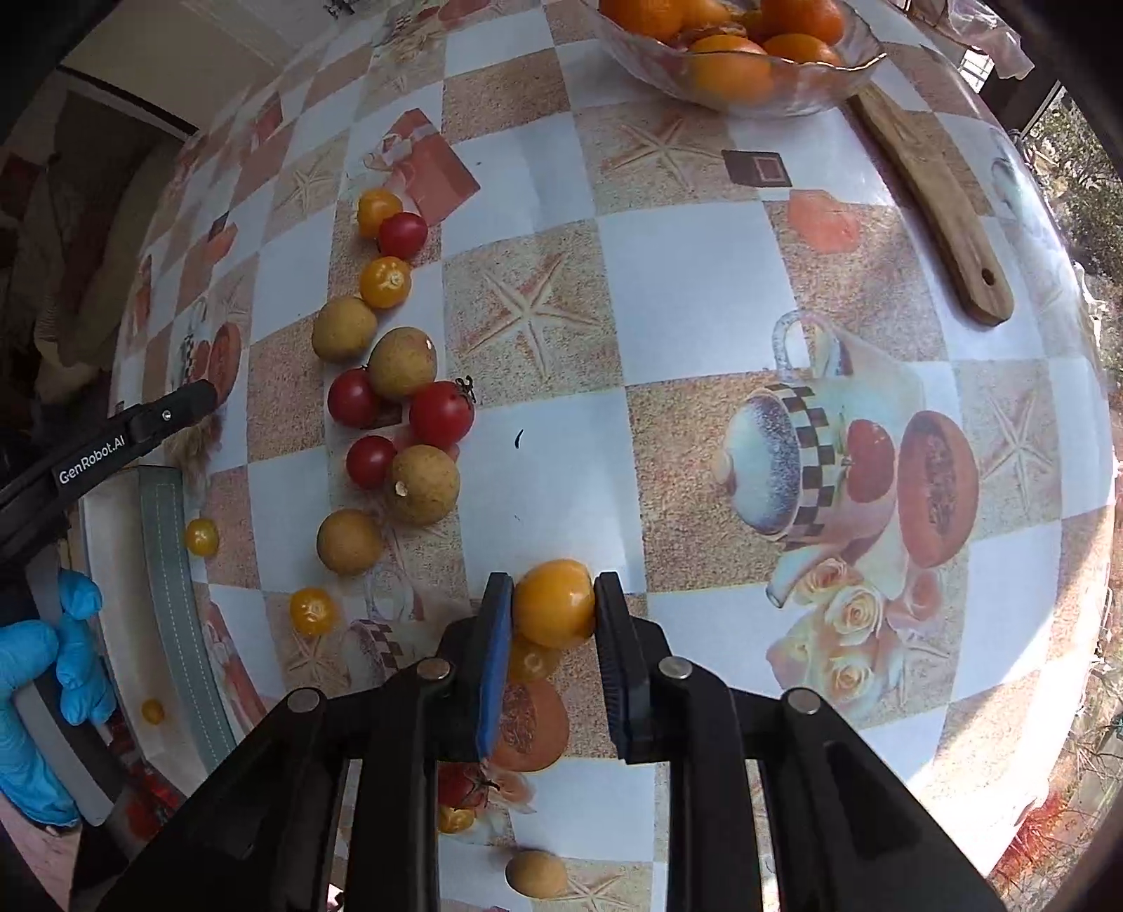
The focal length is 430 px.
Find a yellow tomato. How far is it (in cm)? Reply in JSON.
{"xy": [384, 283], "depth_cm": 14.2}
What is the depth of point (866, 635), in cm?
11.1
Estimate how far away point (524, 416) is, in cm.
14.4
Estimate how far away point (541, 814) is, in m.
0.144
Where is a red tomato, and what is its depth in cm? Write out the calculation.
Position in the image: (442, 410)
Edge pixels: (438, 381), (445, 448)
Span in the image = √((445 - 438)² + (448 - 381)²) = 67 px
True span ≈ 2.2 cm
Depth = focal length · true span / span in the image = 430 · 2.2 / 67 = 14.1 cm
